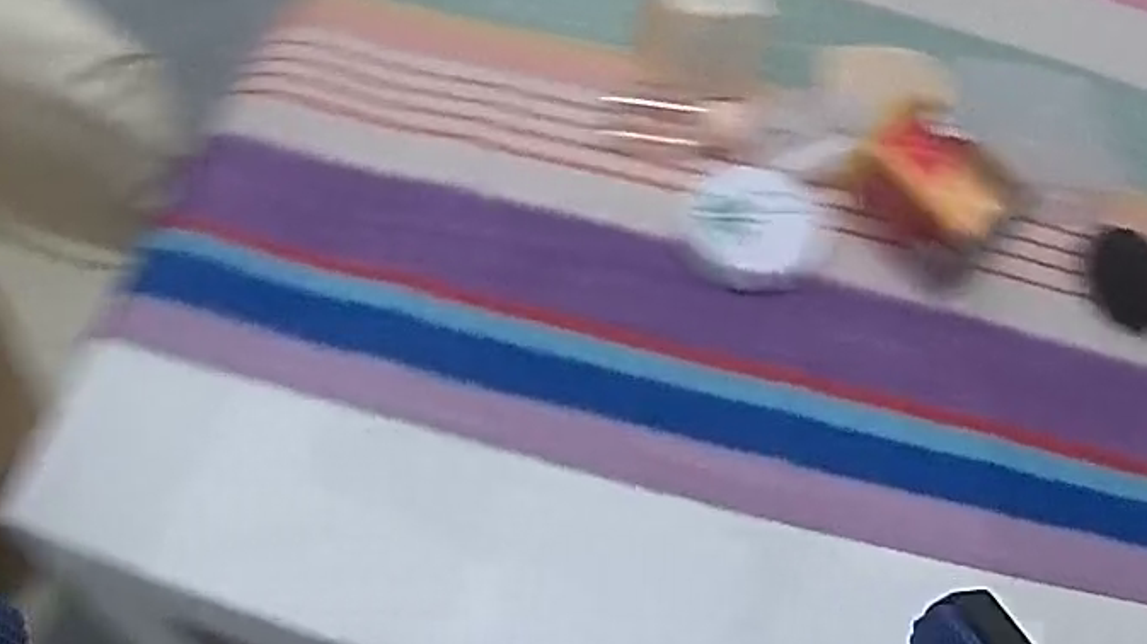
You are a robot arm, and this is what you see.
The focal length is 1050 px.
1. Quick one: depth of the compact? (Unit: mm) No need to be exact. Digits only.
406
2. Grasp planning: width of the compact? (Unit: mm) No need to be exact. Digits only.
61
